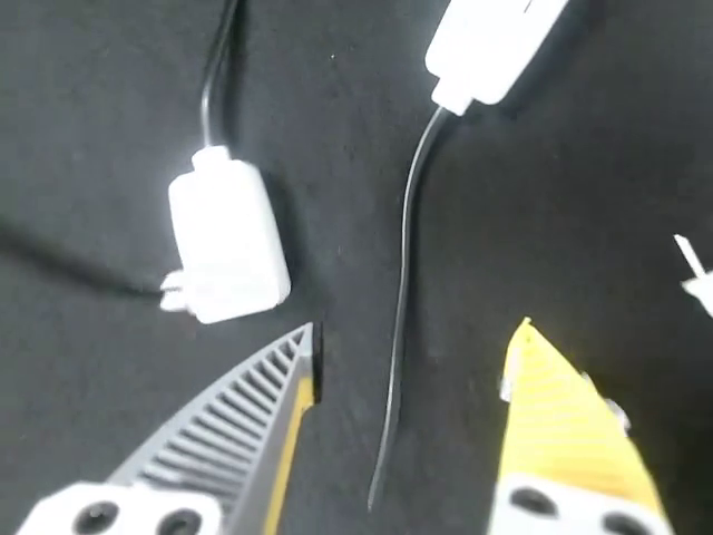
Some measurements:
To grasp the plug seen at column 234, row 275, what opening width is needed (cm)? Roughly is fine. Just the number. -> 3
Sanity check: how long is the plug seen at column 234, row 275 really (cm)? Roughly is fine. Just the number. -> 5
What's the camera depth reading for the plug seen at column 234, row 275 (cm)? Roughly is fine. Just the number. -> 16
